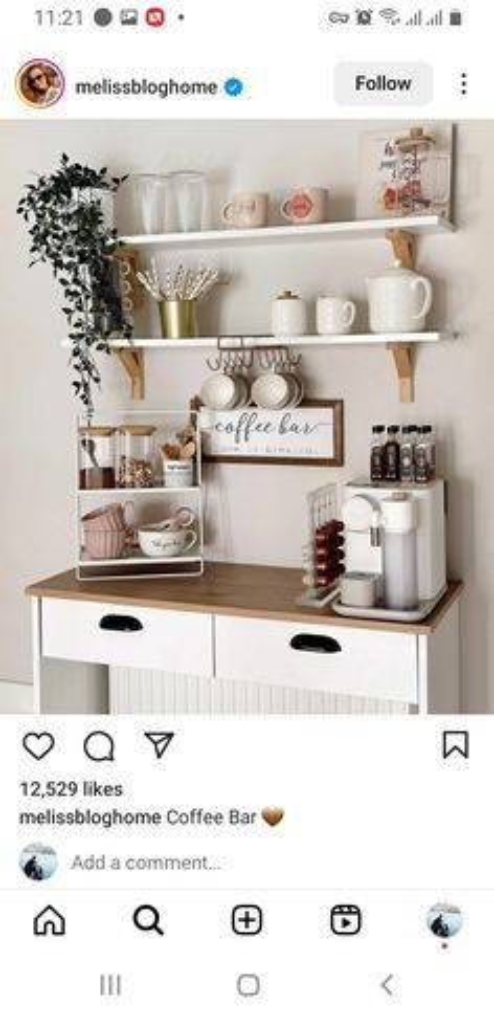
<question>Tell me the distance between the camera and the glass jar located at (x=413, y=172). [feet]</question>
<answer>Approximately 10.8 ft.</answer>
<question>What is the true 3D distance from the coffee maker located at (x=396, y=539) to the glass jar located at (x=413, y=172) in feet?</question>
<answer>About 2.5 ft.</answer>
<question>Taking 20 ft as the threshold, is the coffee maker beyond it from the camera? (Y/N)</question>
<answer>N</answer>
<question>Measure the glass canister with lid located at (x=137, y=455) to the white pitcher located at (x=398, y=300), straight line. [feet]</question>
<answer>Close to 2.4 ft.</answer>
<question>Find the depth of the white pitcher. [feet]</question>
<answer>I'd estimate 10.6 ft.</answer>
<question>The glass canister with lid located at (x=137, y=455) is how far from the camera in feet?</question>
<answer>The depth is 12.0 ft.</answer>
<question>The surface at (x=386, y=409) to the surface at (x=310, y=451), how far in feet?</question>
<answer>That's roughly 0.6 ft.</answer>
